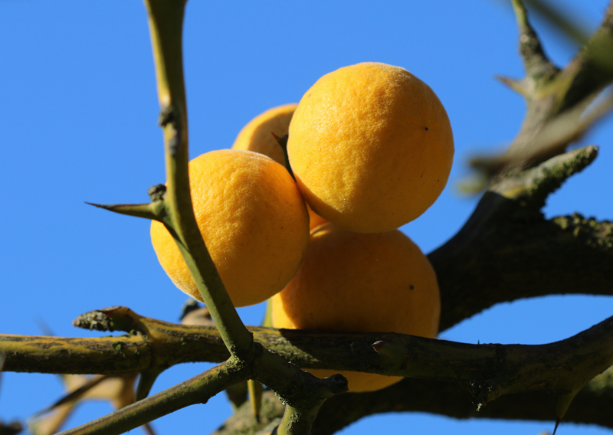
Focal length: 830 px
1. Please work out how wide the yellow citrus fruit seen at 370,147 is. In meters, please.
Around 0.039 m, I'd say.
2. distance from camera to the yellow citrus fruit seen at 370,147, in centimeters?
Roughly 18.8 cm.
